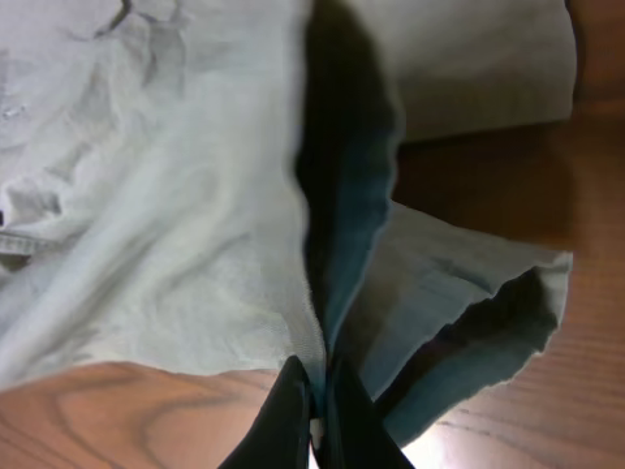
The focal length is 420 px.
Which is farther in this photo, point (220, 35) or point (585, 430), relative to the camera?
point (220, 35)

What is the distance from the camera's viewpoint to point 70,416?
345mm

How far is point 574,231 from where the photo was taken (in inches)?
8.34

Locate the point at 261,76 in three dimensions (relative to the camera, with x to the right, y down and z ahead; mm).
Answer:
(-34, -106, 281)

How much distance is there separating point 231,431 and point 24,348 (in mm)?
176

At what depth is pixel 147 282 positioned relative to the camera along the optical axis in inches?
11.60

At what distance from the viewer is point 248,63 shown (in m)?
0.286

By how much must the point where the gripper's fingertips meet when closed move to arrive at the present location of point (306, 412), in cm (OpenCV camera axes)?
(-0.2, -0.6, -2.6)

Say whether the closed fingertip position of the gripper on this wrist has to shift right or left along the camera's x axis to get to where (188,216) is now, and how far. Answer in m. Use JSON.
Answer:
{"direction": "left", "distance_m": 0.085}

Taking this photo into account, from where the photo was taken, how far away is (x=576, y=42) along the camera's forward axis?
214mm

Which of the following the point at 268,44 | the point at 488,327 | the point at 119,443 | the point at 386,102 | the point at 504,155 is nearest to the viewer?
the point at 488,327

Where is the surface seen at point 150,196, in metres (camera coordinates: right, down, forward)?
(-0.114, -0.027, 0.299)

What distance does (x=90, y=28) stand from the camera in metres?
0.339

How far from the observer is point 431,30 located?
9.42 inches

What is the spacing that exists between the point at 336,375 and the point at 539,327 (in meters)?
0.160

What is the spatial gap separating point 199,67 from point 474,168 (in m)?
0.201

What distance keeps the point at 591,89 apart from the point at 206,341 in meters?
0.267

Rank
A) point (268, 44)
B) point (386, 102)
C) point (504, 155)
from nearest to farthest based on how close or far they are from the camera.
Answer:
1. point (504, 155)
2. point (386, 102)
3. point (268, 44)

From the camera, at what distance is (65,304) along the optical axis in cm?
30.8

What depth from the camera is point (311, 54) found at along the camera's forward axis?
268mm

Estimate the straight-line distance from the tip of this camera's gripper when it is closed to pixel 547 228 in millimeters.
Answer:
176

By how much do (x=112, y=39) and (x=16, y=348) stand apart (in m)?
0.249

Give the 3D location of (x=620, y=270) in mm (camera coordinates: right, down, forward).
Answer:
(152, 18, 204)

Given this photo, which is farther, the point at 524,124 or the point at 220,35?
the point at 220,35

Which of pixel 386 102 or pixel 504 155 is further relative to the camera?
pixel 386 102

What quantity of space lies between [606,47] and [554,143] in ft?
0.175

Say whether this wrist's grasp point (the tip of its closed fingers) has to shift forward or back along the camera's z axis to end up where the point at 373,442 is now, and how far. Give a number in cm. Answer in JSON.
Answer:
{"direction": "back", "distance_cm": 3.6}
